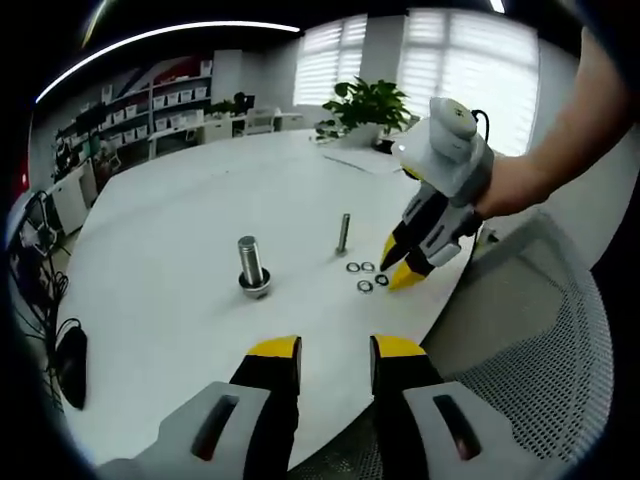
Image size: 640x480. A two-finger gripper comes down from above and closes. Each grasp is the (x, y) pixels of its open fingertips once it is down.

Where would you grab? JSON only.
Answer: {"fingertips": [[233, 266], [270, 265]]}

